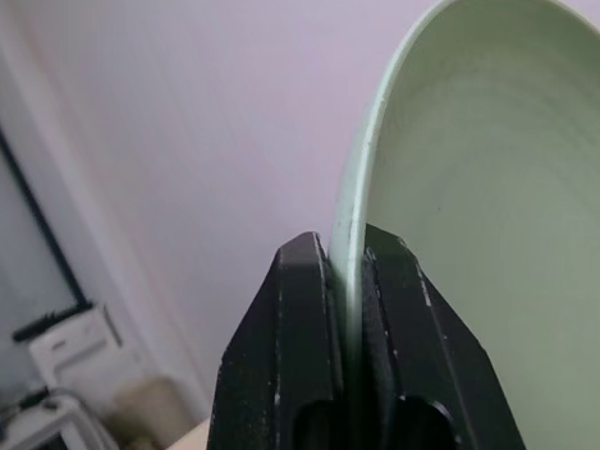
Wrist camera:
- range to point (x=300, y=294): 7 cm
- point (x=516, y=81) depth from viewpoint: 16 cm
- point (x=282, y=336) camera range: 7 cm
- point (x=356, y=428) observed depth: 7 cm
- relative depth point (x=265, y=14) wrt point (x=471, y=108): 73 cm
